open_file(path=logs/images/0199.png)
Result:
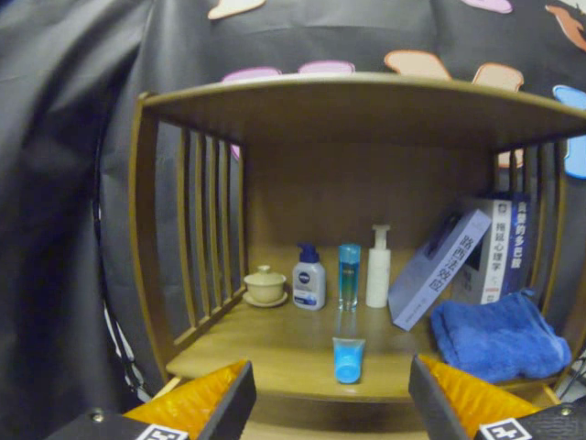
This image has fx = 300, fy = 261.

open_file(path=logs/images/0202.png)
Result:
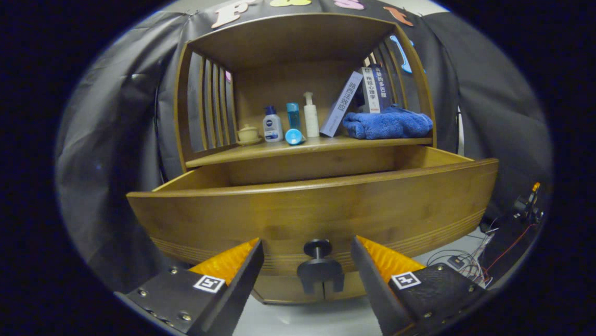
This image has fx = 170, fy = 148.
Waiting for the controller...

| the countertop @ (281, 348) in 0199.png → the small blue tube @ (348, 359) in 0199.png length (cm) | 11.6 |
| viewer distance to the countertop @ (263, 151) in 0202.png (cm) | 29.6 |
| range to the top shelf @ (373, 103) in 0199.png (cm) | 31.5 |
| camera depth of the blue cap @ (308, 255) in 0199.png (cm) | 53.1 |
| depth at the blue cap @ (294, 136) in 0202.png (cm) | 30.9 |
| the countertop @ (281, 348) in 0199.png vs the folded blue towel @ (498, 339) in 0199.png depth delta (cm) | 12.1 |
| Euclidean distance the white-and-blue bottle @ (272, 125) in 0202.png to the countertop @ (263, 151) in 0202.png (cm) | 26.2 |
